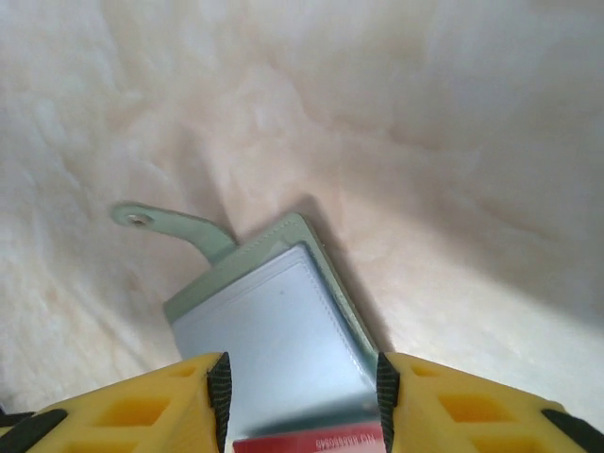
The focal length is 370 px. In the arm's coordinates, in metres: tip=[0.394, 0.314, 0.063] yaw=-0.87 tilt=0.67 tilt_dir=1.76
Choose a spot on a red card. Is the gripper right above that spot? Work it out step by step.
Red card: pixel (360, 438)
Spot straight below the gripper: (381, 312)
Error right in the image ≈ -0.002 m
Error up in the image ≈ -0.044 m
Image right, in the arm's axes = (cos(yaw), sin(yaw)) = (cos(-0.87), sin(-0.87)) = (0.645, -0.764)
Image up, in the arm's axes = (-sin(yaw), cos(yaw)) = (0.764, 0.645)
Move = error right · image right + error up · image up = -0.002 · (0.645, -0.764) + (-0.044) · (0.764, 0.645) = (-0.035, -0.027) m
New position = tip + move = (0.394, 0.314) + (-0.035, -0.027) = (0.359, 0.287) m
Length of the move = √((-0.035)² + (-0.027)²) = 0.044 m
Lined up (within 0.02 m)? 0.044 ≥ 0.02, so no
